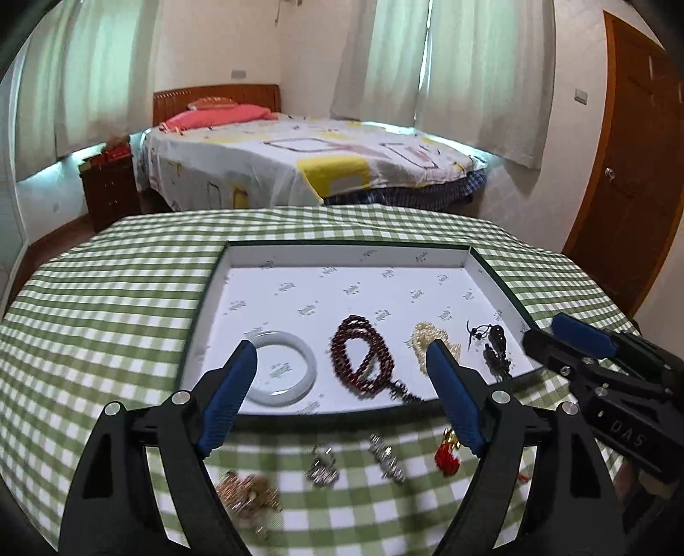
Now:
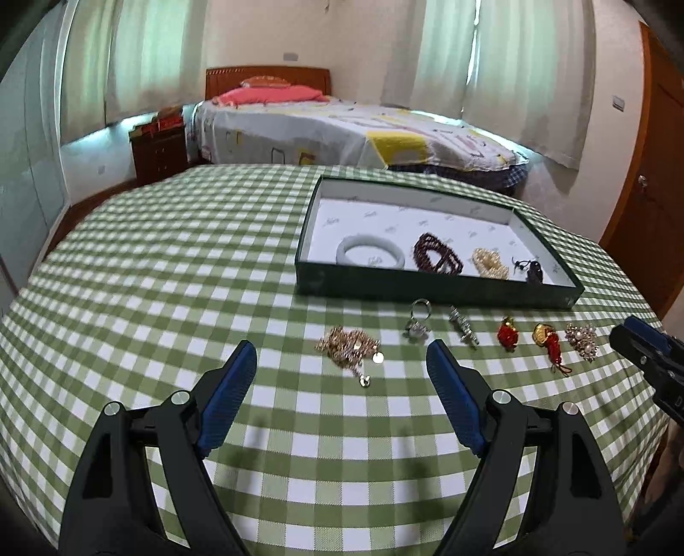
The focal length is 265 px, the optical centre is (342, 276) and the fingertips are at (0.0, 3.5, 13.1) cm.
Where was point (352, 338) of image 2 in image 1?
[246, 488]
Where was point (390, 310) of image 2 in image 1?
[293, 445]
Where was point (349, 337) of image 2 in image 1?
[243, 485]
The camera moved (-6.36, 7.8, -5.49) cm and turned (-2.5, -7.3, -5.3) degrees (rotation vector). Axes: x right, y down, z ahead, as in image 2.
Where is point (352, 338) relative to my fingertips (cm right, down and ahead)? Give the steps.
Same point in image 1: (246, 488)
Lens distortion: too large to triangulate
Depth by eye ≈ 18.7 cm
Right of the camera = (x − centre x) × depth ÷ focal length = (352 − 342) × 18.7 ÷ 265 = 0.7 cm
Down from the camera = (y − centre y) × depth ÷ focal length = (338 − 276) × 18.7 ÷ 265 = 4.4 cm
Offset = (right, down, depth) − fingertips = (0.7, 4.4, 18.7) − (0.0, 3.5, 13.1) = (0.7, 0.9, 5.6) cm
Is that point where the fingertips would close? no
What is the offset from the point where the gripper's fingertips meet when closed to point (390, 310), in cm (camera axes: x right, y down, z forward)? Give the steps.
Same point in image 1: (293, 445)
Lens distortion: too large to triangulate
Depth by eye ≈ 21.5 cm
Right of the camera = (x − centre x) × depth ÷ focal length = (390 − 342) × 21.5 ÷ 265 = 3.9 cm
Down from the camera = (y − centre y) × depth ÷ focal length = (310 − 276) × 21.5 ÷ 265 = 2.8 cm
Offset = (right, down, depth) − fingertips = (3.9, 2.8, 21.5) − (0.0, 3.5, 13.1) = (3.9, -0.7, 8.4) cm
Is that point where the fingertips would close? no
